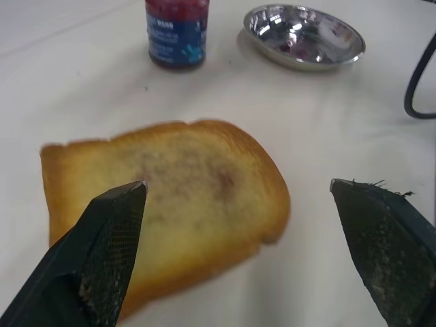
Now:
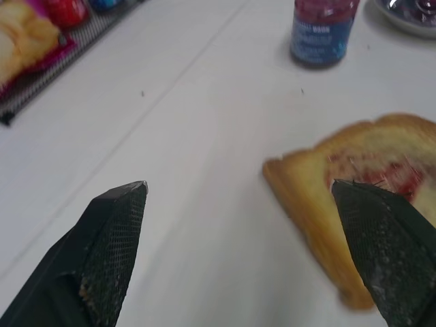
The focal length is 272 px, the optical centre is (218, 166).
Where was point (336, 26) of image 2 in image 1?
[182, 25]
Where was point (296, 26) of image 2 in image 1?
[147, 21]
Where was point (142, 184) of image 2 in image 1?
on the gripper
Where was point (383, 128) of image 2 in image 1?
[195, 131]
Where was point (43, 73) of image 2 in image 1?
out of view
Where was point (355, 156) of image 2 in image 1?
[151, 154]
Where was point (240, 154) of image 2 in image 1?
[36, 139]
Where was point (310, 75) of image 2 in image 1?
[158, 74]
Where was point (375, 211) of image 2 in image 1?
on the gripper
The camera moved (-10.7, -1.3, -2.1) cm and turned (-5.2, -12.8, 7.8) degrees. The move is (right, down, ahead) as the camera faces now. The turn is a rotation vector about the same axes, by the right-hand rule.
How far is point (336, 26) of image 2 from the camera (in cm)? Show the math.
In image 1: (182, 25)
Lens distortion: small
With the camera's turn undone = (182, 25) rotated by (5.2, 12.8, -7.8) degrees = (221, -3)
Disparity in x = 221 - 336 = -115 px
Pixels from centre = 221 - 218 = 3 px
Depth = (focal length × move right - pixels from centre × move ahead) / disparity = (272 × (-10.7) - 3 × (-2.1)) / (-115) = (-2910.4 - (-6.3)) / (-115) = -2904.1 / (-115) = 25.3 cm
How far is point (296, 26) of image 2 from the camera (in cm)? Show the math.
In image 1: (147, 21)
Lens distortion: small
With the camera's turn undone = (147, 21) rotated by (5.2, 12.8, -7.8) degrees = (186, 2)
Disparity in x = 186 - 296 = -110 px
Pixels from centre = 186 - 218 = -32 px
Depth = (focal length × move right - pixels from centre × move ahead) / disparity = (272 × (-10.7) - (-32) × (-2.1)) / (-110) = (-2910.4 - 67.2) / (-110) = -2977.6 / (-110) = 27.1 cm
